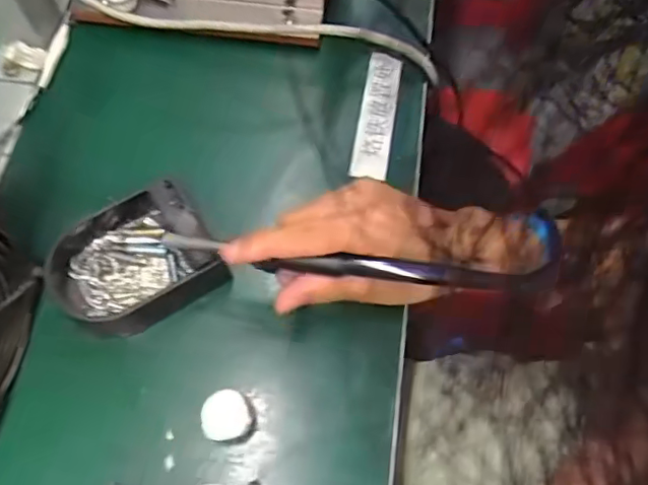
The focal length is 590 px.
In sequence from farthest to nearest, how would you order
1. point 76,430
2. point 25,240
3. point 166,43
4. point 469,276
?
point 166,43
point 25,240
point 76,430
point 469,276

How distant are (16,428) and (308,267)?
0.201 meters

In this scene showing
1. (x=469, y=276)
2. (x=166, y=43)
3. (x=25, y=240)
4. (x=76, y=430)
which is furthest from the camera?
(x=166, y=43)

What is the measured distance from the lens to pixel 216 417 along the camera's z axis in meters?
0.336

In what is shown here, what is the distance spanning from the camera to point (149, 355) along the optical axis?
38.1 cm

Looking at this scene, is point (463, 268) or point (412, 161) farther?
point (412, 161)

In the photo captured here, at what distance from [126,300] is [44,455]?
0.336 feet

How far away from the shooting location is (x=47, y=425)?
358mm

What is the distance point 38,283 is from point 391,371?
23.4 cm

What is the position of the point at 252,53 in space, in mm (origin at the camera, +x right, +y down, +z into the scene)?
(-58, -154, 481)

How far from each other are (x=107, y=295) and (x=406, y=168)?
0.736 feet

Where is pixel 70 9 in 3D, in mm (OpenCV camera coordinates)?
(-202, -185, 469)

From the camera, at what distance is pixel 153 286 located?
37.8 centimetres

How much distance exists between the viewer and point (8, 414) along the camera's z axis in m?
0.351

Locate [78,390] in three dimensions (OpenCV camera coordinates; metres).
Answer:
(-0.153, 0.092, 0.368)

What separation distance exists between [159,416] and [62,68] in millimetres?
281

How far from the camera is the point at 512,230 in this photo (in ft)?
1.069

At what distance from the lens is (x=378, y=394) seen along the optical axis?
14.95 inches

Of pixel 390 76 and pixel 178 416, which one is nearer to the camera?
pixel 178 416

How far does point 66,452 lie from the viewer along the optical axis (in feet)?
1.178

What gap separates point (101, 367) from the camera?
1.227 ft

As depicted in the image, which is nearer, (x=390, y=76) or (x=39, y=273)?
(x=39, y=273)

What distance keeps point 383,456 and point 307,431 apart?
5.3 cm
